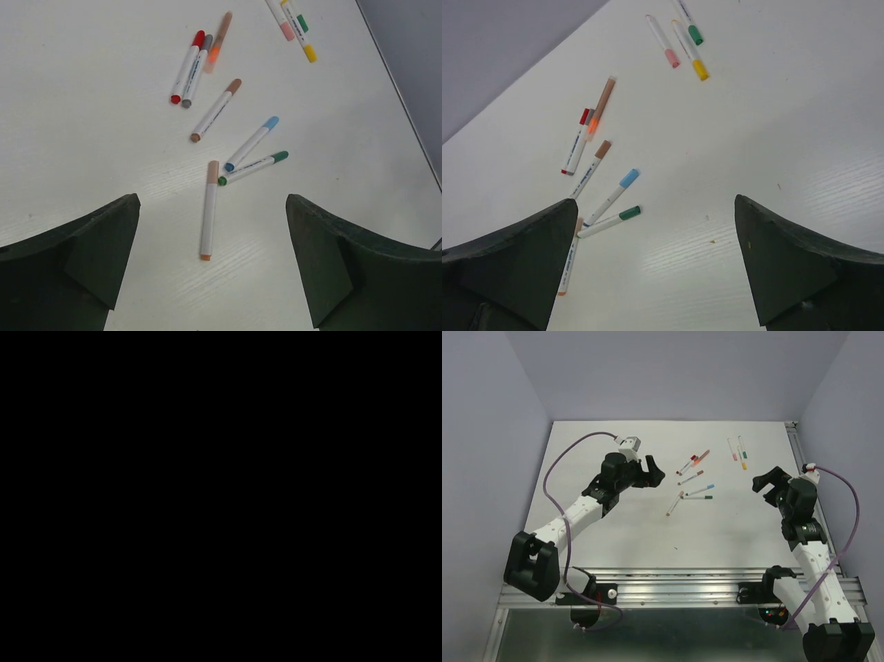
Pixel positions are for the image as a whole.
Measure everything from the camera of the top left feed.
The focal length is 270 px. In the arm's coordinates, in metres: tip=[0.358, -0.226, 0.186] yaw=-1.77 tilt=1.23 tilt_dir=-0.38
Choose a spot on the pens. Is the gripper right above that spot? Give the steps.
Pens: pixel (208, 217)
Where the gripper would land: (150, 226)
Gap right in the picture ≈ 0.071 m
Gap up in the picture ≈ 0.012 m
Picture right, in the arm's axes = (cos(yaw), sin(yaw)) = (cos(-1.77), sin(-1.77)) = (-0.198, -0.980)
Picture up, in the arm's axes = (-sin(yaw), cos(yaw)) = (0.980, -0.198)
Move = gap right × picture right + gap up × picture up = 0.071 × (-0.198, -0.980) + 0.012 × (0.980, -0.198) = (-0.002, -0.072) m
Target = tip + move = (0.358, -0.226) + (-0.002, -0.072) = (0.356, -0.298) m
Distance to move = √((-0.002)² + (-0.072)²) = 0.072 m
Lined up (within 0.02 m)? 0.072 ≥ 0.02, so no
